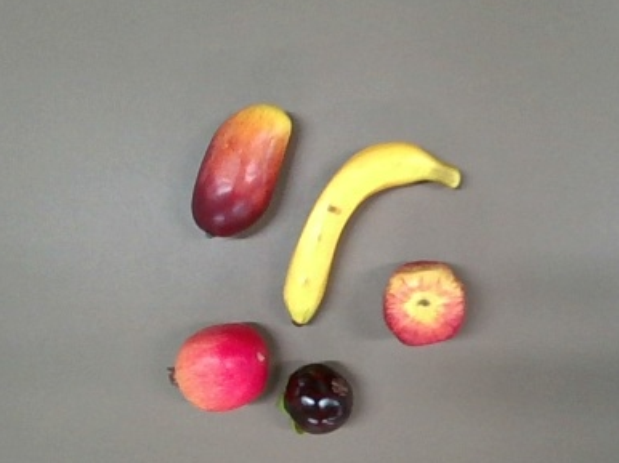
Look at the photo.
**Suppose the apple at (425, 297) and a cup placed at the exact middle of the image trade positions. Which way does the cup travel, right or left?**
Right

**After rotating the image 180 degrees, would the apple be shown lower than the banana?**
No

